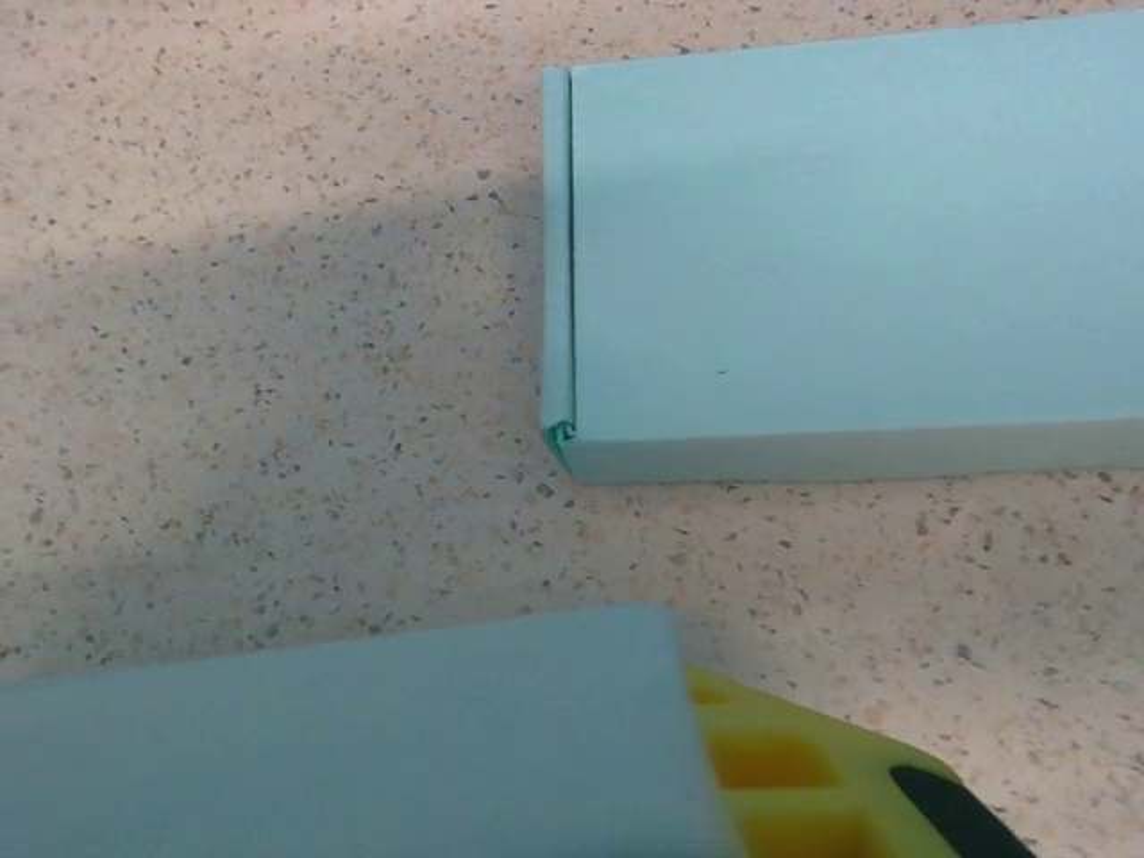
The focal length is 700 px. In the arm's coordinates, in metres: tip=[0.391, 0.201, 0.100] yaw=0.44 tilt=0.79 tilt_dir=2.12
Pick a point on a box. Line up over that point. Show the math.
Box: at (841, 260)
Going straight down, the gripper lands at: (624, 685)
Offset right in the image: about 0.055 m
Offset up in the image: about 0.090 m
Image right, in the arm's axes = (cos(yaw), sin(yaw)) = (cos(0.44), sin(0.44)) = (0.905, 0.426)
Image up, in the arm's axes = (-sin(yaw), cos(yaw)) = (-0.426, 0.905)
Move = offset right * image right + offset up * image up = 0.055 * (0.905, 0.426) + 0.090 * (-0.426, 0.905) = (0.011, 0.105) m
Goal = tip + move = (0.391, 0.201) + (0.011, 0.105) = (0.402, 0.306) m
Distance to move = sqrt(0.011^2 + 0.105^2) = 0.106 m
Lined up before the move (within 0.02 m)? 0.106 >= 0.02, so no
